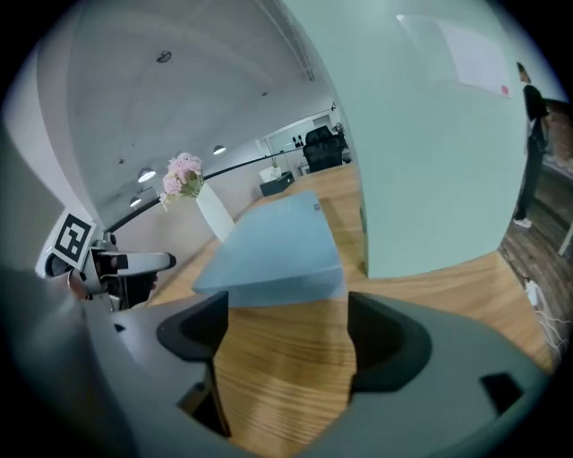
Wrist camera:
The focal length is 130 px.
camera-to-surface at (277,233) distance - 24.8cm
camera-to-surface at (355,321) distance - 6.6cm
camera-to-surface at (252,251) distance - 22.3cm
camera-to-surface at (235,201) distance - 72.8cm
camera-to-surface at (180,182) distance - 27.9cm
